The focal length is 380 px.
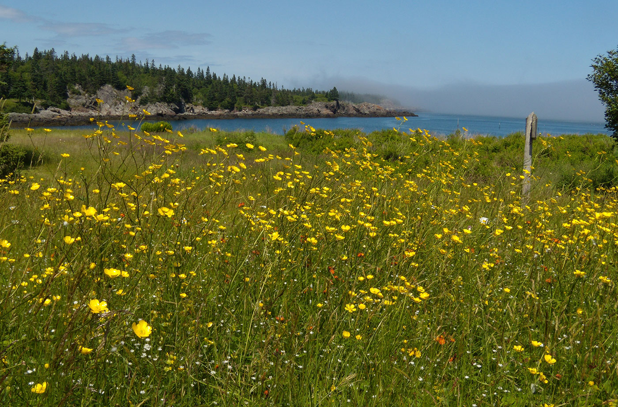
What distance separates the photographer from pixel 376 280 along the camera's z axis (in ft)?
8.43

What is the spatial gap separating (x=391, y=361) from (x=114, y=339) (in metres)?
1.26

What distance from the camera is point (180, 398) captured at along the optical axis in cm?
166

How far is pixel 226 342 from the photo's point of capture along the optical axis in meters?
2.08

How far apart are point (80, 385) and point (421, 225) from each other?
2.67m

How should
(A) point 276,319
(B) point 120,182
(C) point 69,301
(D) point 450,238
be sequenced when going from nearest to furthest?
(C) point 69,301 → (A) point 276,319 → (B) point 120,182 → (D) point 450,238

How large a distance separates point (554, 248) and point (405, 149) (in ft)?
5.86

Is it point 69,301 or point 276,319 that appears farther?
point 276,319

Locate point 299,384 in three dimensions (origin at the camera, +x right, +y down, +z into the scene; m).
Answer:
(-0.04, 0.83, 1.75)

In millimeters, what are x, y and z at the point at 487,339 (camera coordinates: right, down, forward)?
(914, 693, 1958)

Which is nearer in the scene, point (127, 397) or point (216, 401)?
point (127, 397)

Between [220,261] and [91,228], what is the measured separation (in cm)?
82

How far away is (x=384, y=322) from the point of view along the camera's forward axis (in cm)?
211

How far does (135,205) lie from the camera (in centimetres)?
291

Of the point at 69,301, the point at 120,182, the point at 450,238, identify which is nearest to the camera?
the point at 69,301

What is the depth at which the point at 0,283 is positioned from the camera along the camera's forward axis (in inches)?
87.0

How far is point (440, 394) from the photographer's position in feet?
5.84

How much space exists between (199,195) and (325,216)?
4.07 feet

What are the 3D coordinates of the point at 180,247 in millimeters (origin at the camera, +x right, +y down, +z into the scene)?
(-758, 259, 2258)

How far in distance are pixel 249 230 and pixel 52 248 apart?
1356 millimetres

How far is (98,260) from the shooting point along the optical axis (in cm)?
192

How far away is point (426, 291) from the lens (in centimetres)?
240
